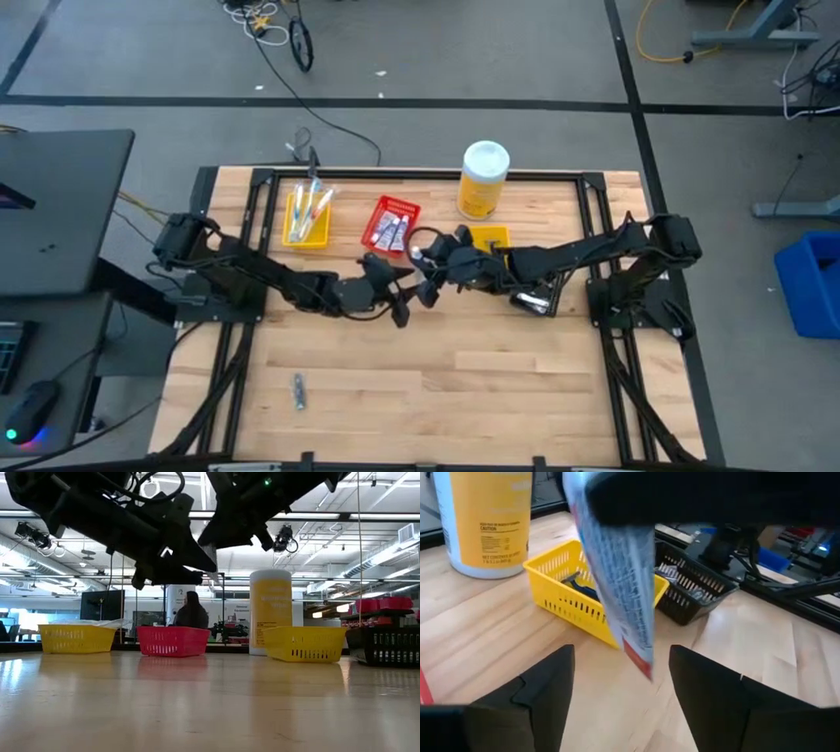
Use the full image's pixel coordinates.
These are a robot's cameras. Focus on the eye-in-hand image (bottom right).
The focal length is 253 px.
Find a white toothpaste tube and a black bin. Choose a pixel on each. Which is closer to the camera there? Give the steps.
White toothpaste tube: pixel (618, 574), depth ≈ 8.2 cm
Black bin: pixel (692, 581), depth ≈ 42.0 cm
Compare the depths: 8.2 < 42.0
Closer to the camera: white toothpaste tube
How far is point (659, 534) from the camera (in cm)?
58.3
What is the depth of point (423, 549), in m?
0.358
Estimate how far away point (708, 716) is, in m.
0.075
